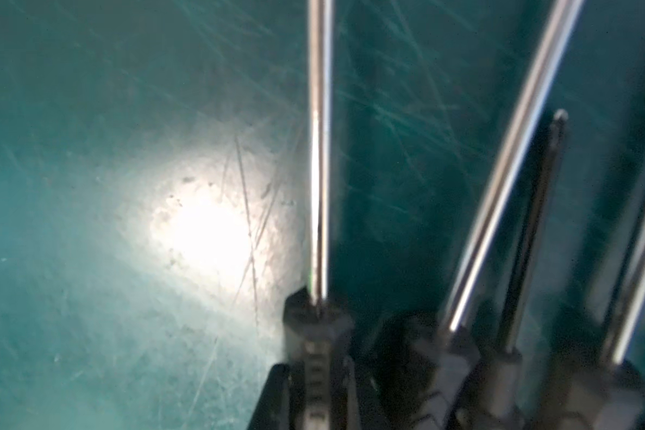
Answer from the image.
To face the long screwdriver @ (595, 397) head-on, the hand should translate 5.6 centimetres to the right and 1.9 centimetres up.
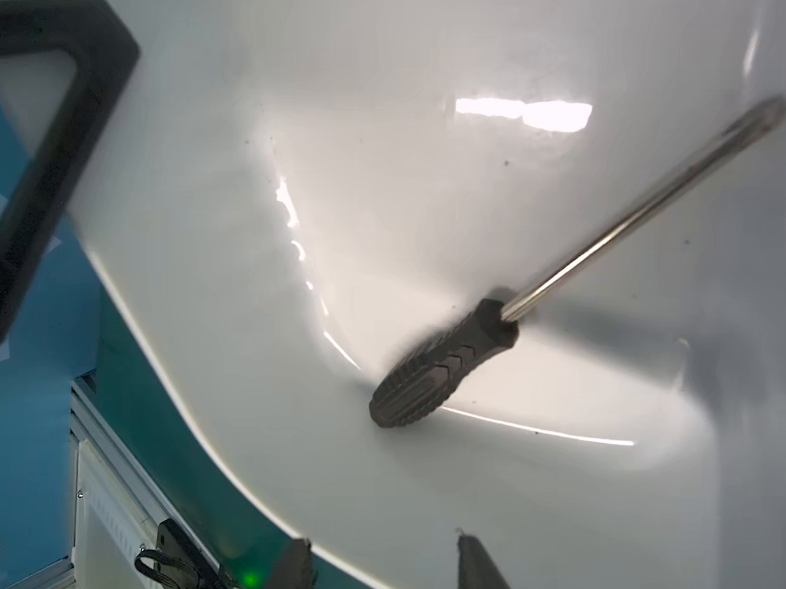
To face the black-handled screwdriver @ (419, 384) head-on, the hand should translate 1.1 centimetres to the right and 0.7 centimetres up.
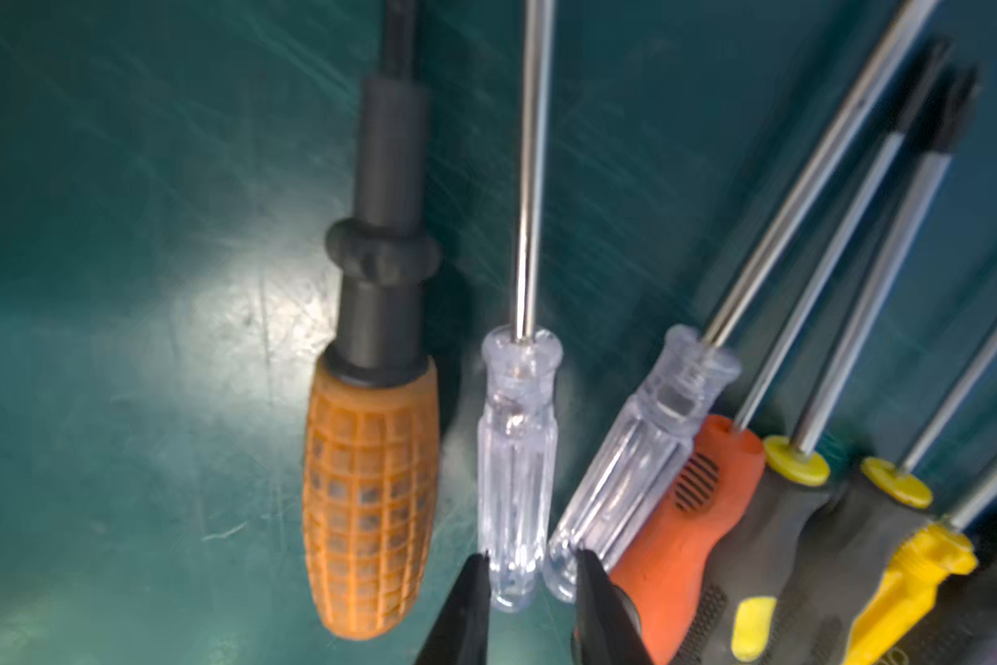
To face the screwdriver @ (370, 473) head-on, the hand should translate 3.0 centimetres to the left and 4.1 centimetres up.
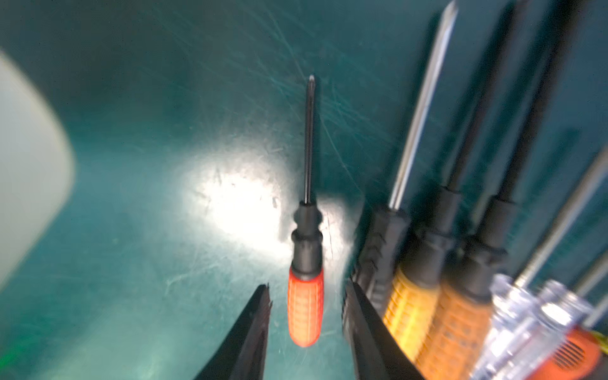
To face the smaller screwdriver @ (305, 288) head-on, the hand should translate 0.4 centimetres to the left and 0.5 centimetres up.
